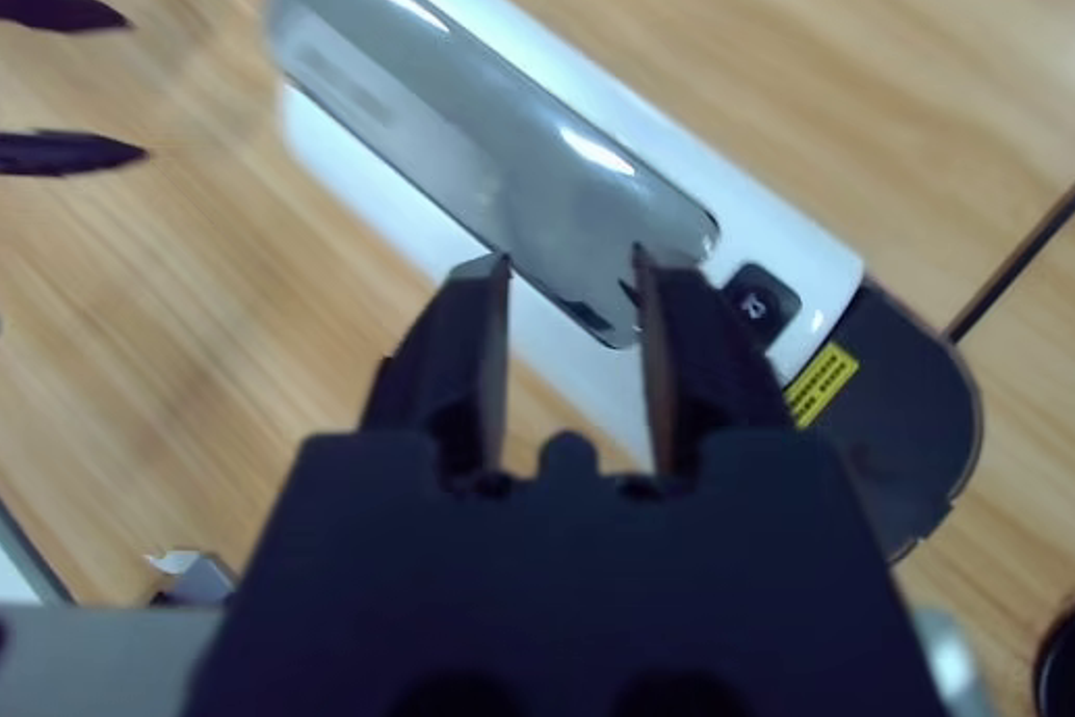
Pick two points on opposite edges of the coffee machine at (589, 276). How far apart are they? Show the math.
Actual span ≈ 9.3 cm
Opposite edges: (527, 363), (692, 133)
Span in the image = √((692 - 527)² + (363 - 133)²) = 283 px
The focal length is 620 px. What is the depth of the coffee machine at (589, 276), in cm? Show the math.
Depth = focal length × actual span / span in the image = 620 × 9.3 / 283 = 20.4 cm
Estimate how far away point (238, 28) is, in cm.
47.2
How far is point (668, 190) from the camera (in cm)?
18.2
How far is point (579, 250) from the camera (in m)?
0.182
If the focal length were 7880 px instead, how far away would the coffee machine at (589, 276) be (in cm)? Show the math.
Depth = focal length × actual span / span in the image = 7880 × 9.3 / 283 = 259.0 cm
